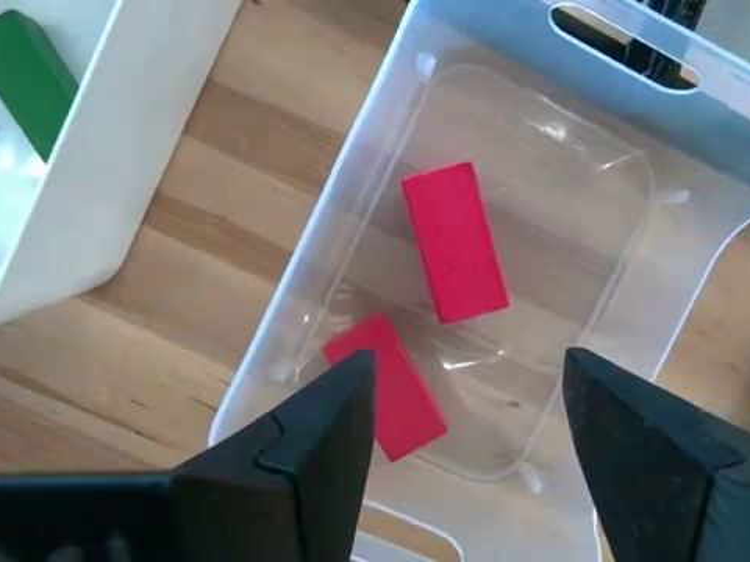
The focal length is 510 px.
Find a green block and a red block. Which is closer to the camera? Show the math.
Green block: pixel (10, 47), depth ~ 19.8 cm
Red block: pixel (410, 416), depth ~ 22.4 cm
Compare the depths: 19.8 < 22.4
Closer to the camera: green block
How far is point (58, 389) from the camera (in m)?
0.230
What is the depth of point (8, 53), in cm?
19.9
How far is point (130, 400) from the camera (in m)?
0.234
